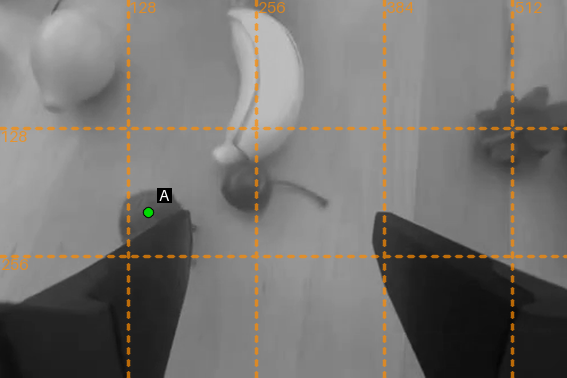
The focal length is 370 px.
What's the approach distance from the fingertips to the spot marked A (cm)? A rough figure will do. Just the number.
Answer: 5
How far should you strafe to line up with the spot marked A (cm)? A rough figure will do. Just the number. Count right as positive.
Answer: -5
